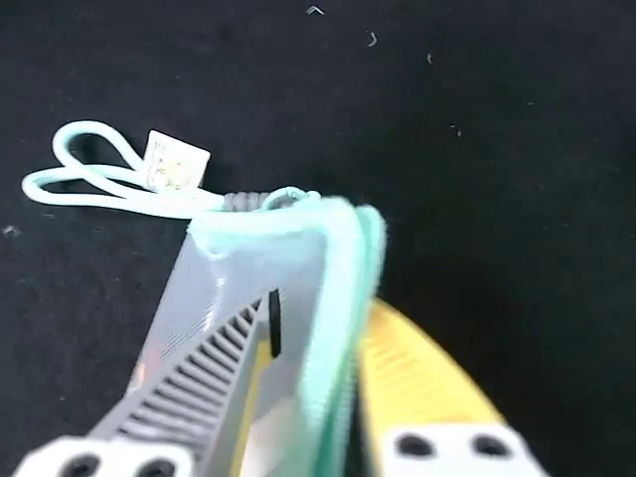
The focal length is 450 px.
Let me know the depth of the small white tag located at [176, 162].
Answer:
22 centimetres
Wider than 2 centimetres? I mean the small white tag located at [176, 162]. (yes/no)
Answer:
yes
